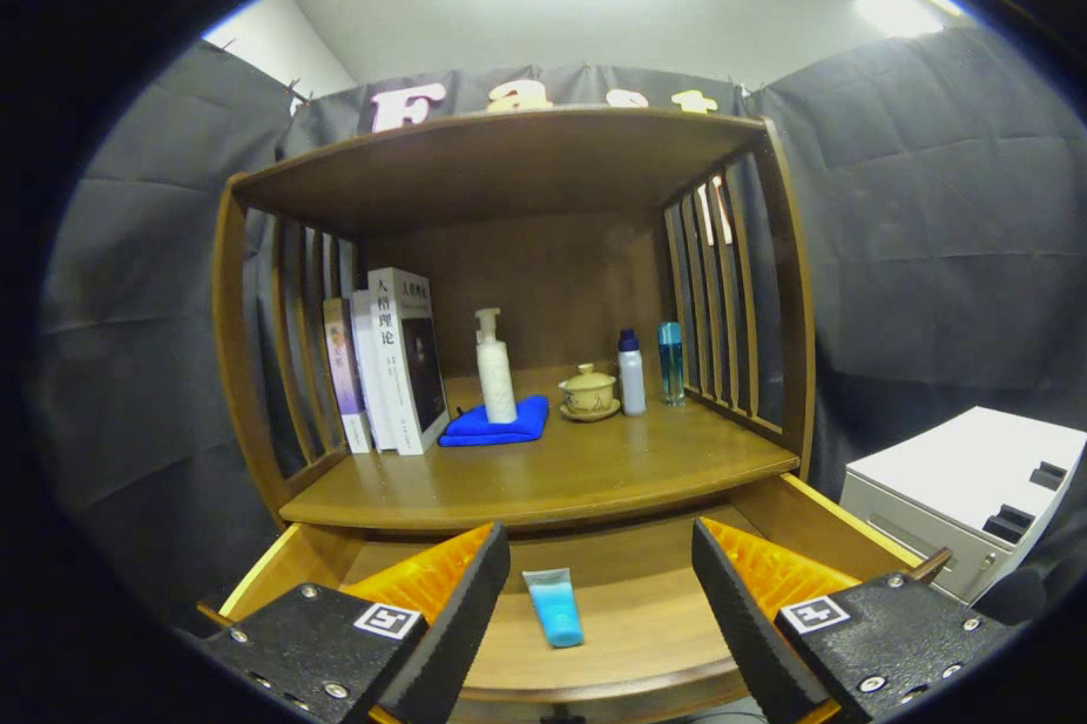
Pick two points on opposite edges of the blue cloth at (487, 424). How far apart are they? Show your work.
Real size ≈ 14.5 cm
Edge pixels: (443, 432), (548, 415)
Apparent size = √((548 - 443)² + (432 - 415)²) = 106 px
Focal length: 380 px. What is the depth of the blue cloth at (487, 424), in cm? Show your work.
Depth = focal length · real size / apparent size = 380 · 14.5 / 106 = 52.0 cm
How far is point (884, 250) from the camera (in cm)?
78.2
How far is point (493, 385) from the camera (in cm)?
51.4
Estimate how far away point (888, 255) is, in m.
0.773
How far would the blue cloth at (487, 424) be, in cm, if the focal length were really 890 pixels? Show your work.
Depth = focal length · real size / apparent size = 890 · 14.5 / 106 = 121.7 cm
